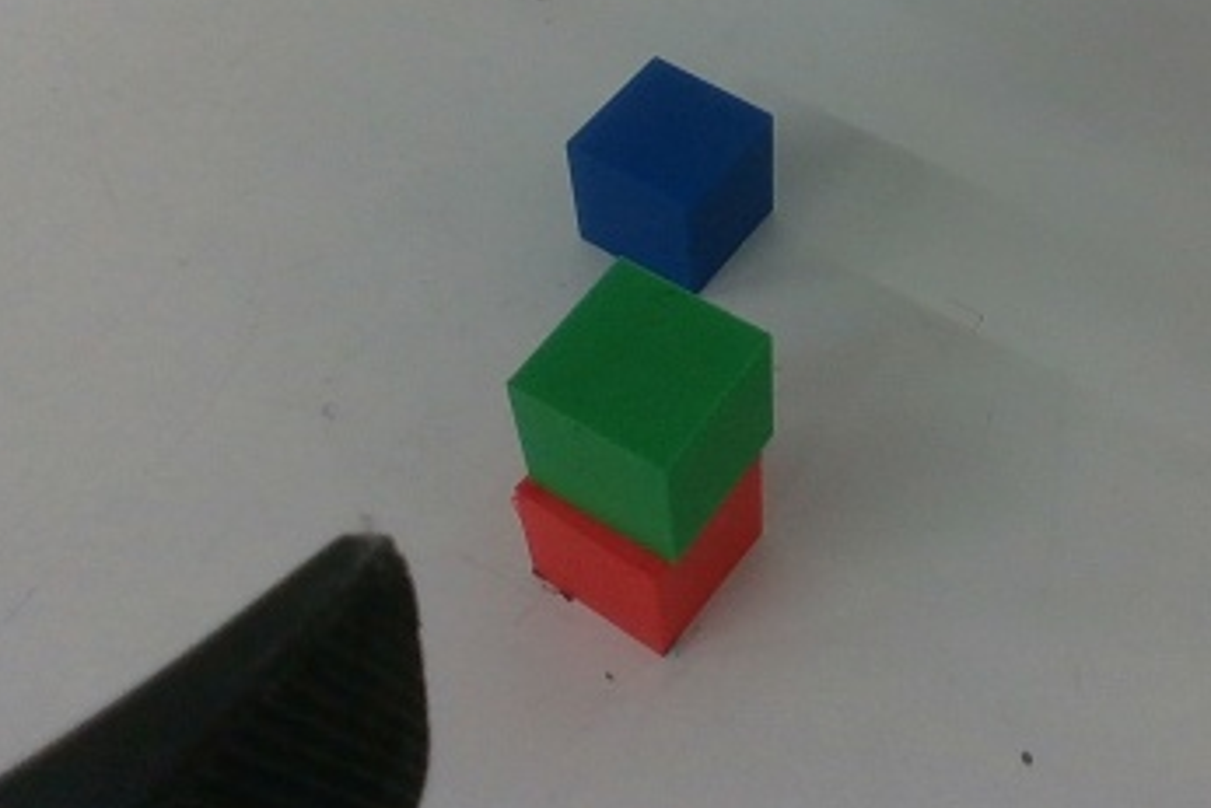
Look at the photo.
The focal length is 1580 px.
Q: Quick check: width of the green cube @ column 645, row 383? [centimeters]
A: The green cube @ column 645, row 383: about 6.5 cm.
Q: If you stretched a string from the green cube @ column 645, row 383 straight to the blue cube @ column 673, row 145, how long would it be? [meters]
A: That's roughly 0.143 m.
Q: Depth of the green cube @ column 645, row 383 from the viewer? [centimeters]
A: Close to 40.5 cm.
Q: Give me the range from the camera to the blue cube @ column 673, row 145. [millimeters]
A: Approximately 530 mm.
